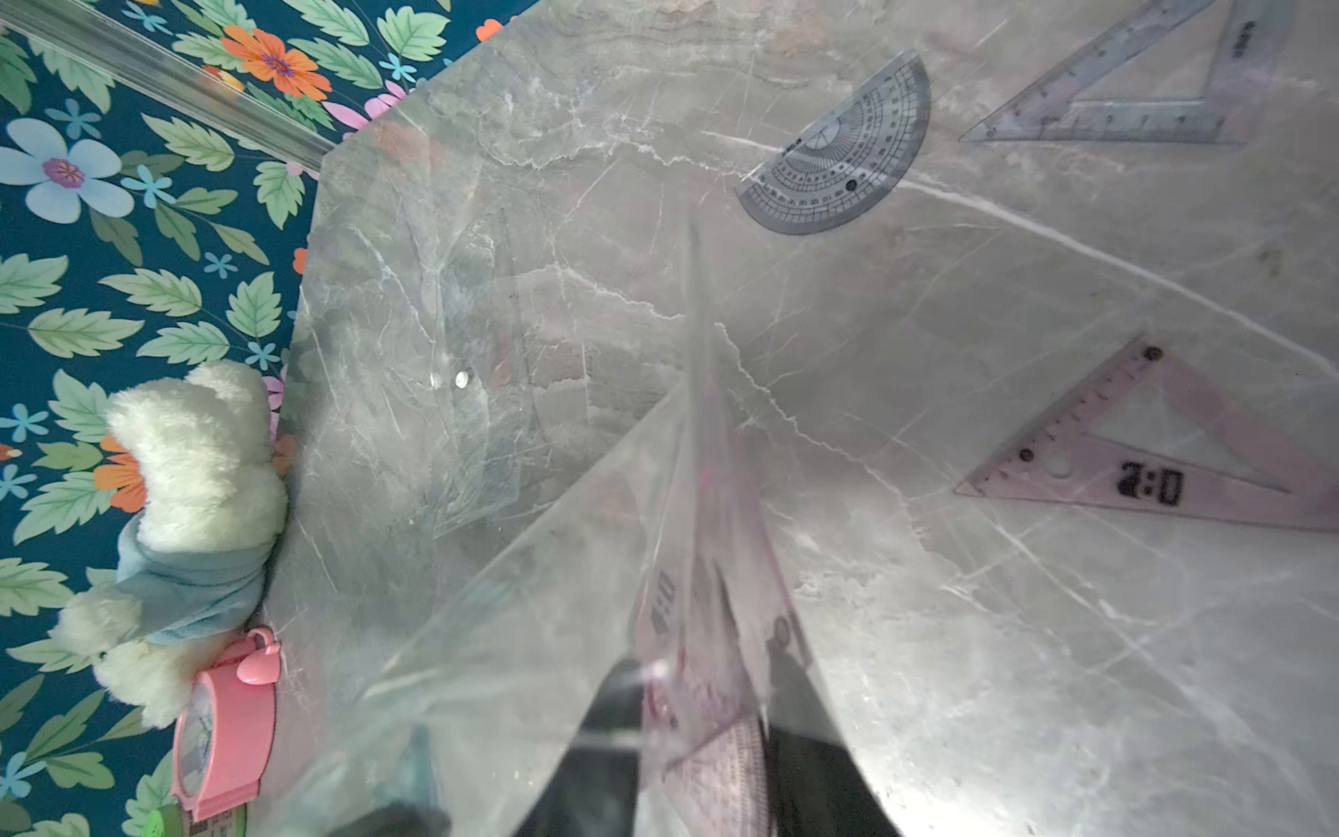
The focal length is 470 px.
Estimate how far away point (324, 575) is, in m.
0.430
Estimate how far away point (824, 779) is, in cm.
6.3
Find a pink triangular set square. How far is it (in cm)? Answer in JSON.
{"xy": [1072, 483], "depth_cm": 16.4}
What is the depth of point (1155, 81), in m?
0.169
